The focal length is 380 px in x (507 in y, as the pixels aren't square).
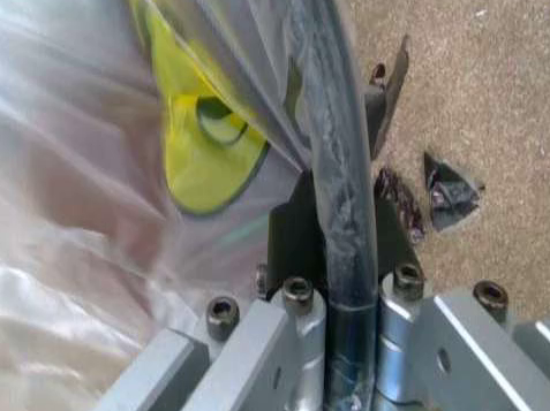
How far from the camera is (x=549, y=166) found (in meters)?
0.34

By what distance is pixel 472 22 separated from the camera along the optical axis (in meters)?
0.36

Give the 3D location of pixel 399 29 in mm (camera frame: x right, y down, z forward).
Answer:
(130, -138, 383)

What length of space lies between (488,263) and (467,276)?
22 mm

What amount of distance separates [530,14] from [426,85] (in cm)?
10.3

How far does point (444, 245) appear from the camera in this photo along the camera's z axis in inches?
14.78

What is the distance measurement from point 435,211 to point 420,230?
0.069ft

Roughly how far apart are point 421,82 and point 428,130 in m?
0.04

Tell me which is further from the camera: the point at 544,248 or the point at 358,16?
the point at 358,16

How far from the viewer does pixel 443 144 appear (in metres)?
0.37

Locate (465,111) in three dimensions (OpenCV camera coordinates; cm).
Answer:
(18.9, -7.0, 36.4)

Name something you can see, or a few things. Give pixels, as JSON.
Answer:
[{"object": "yellow smiley", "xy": [194, 147]}, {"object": "bag", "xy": [337, 210]}]

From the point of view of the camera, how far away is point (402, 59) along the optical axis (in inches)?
15.05

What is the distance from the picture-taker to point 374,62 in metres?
0.39

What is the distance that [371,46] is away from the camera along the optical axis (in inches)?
15.50

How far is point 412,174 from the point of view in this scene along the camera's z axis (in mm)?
384
